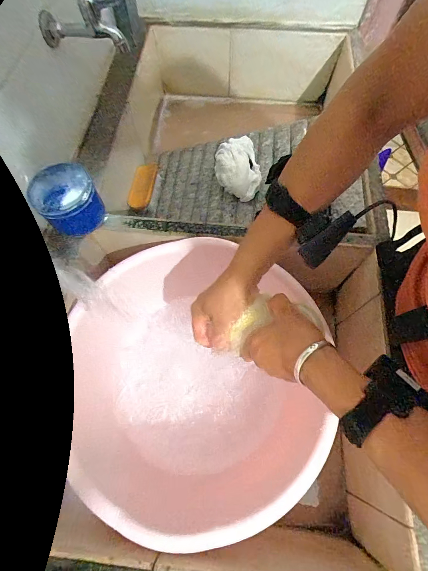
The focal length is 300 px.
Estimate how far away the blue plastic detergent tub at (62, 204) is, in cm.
50.5
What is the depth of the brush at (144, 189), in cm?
71.4
